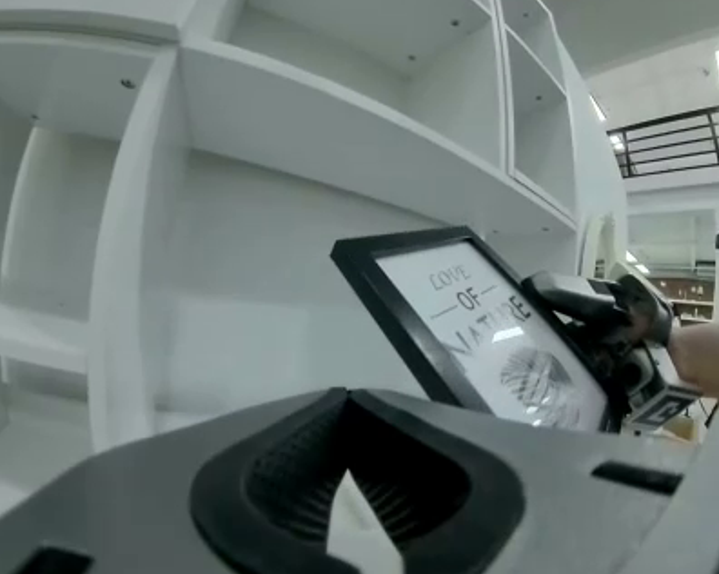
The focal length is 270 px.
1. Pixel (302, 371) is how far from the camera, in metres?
approximately 0.498 metres
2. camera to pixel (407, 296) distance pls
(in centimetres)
approximately 14.7 centimetres
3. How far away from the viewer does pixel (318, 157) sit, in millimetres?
approximately 352 millimetres
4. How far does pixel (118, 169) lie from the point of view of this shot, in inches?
approximately 5.7 inches
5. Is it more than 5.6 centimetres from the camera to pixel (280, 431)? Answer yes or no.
yes
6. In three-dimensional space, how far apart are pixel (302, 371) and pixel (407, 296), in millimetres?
approximately 405 millimetres
